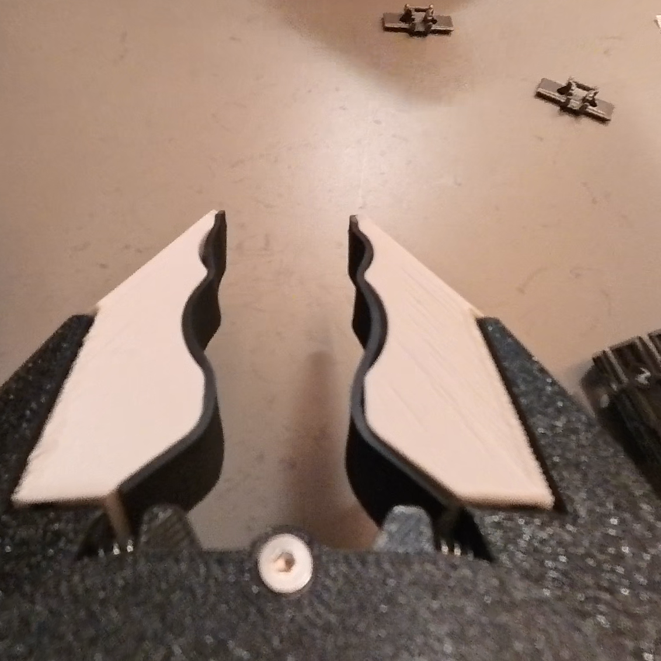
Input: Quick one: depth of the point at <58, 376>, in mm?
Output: 78mm
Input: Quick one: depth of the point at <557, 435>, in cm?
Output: 7.7cm
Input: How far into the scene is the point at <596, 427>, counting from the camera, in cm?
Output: 7.9cm
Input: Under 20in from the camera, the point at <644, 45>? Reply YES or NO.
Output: YES
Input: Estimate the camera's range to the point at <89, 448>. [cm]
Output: 6.9cm
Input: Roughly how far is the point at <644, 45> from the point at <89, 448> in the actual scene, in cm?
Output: 33.4cm
